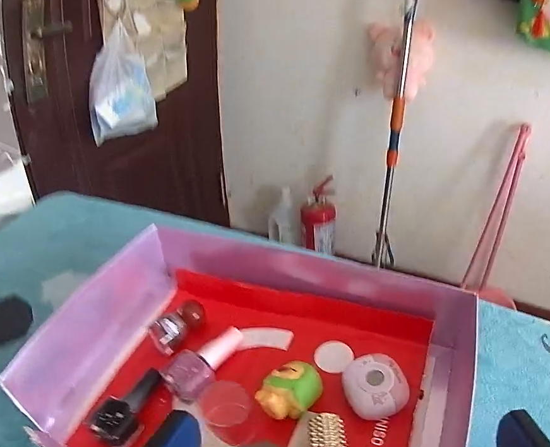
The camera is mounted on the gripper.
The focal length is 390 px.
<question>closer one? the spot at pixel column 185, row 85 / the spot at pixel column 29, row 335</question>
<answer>The spot at pixel column 29, row 335</answer>
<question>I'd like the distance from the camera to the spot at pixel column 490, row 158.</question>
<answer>41.4 inches</answer>
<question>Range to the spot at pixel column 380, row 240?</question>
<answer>46.8 inches</answer>
